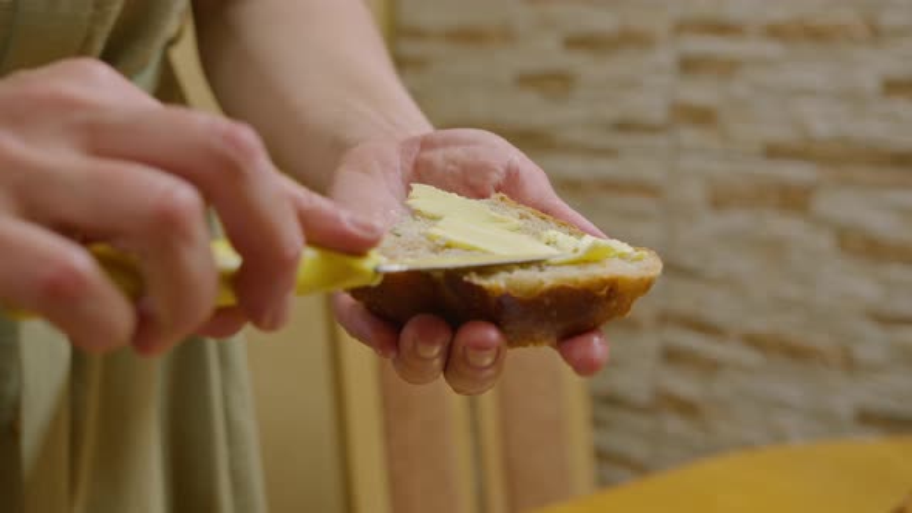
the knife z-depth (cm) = 44.7
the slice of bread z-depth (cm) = 54.4
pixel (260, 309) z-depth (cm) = 42.3
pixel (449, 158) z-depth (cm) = 64.0
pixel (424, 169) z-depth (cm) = 64.6
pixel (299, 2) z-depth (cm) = 71.9
